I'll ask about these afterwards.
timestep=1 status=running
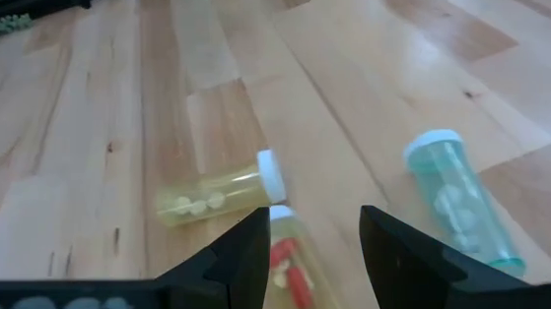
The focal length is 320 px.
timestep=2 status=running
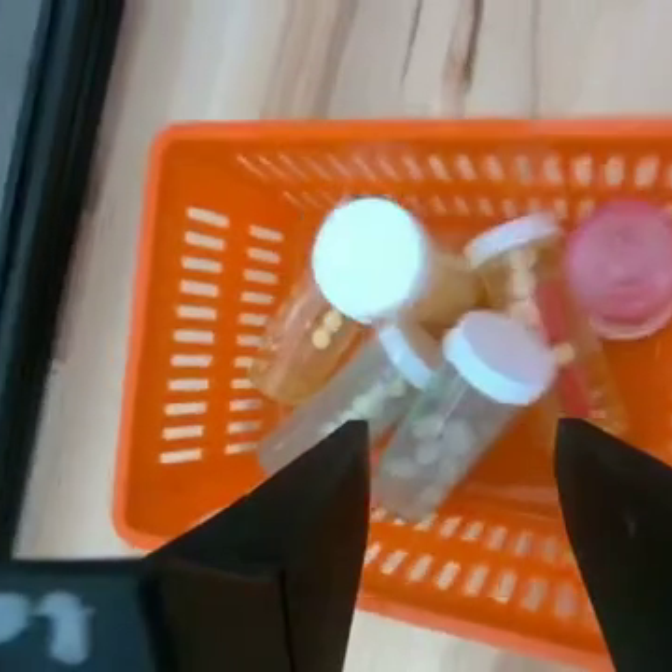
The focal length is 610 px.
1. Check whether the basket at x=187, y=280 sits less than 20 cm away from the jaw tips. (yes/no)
Yes
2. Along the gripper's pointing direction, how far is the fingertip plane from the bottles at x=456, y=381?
Roughly 3.0 cm
